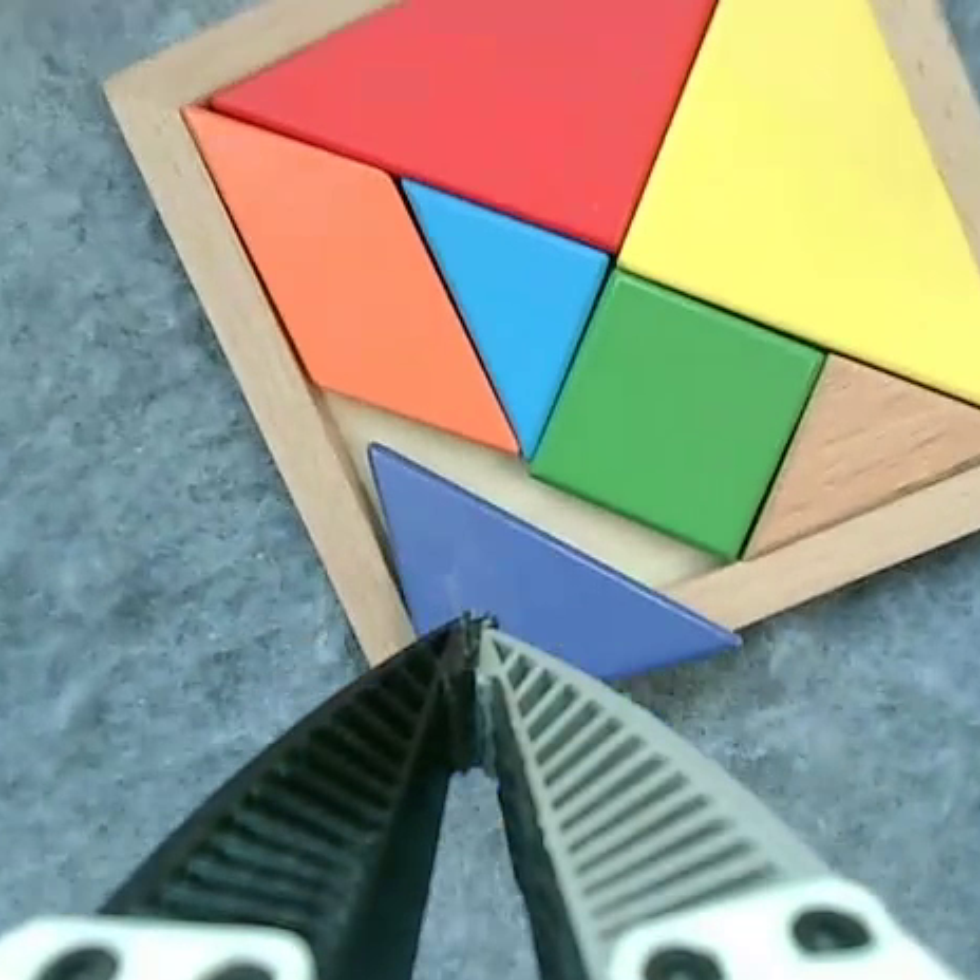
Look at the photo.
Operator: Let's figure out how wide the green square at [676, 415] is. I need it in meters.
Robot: 0.035 meters.
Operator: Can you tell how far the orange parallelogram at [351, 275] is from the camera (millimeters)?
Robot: 150 millimeters.
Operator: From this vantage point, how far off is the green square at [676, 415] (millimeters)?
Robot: 147 millimeters.
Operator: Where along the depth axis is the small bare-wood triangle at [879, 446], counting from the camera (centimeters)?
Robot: 14.5 centimeters.
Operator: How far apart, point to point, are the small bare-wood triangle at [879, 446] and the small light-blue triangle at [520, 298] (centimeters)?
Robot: 5.9 centimeters.
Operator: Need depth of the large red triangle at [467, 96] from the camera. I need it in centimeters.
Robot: 14.6 centimeters.
